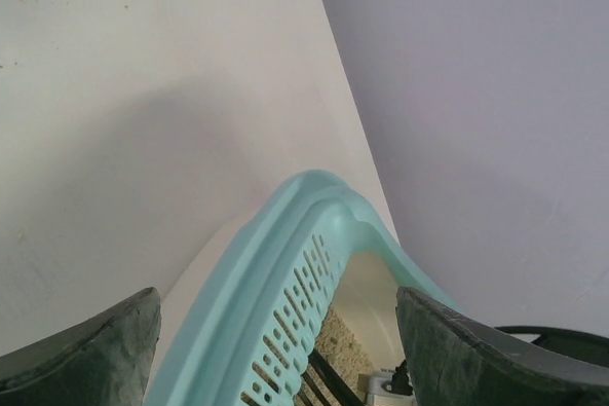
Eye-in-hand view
Sideways move to line up with the litter box seen at column 261, row 287, please. (in centimetres)
left: 0.9 cm

Project the fingertip-to-litter box seen at column 261, row 287 vector onto the approach axis: how long is it?
[A] 1.6 cm [B] 3.5 cm
B

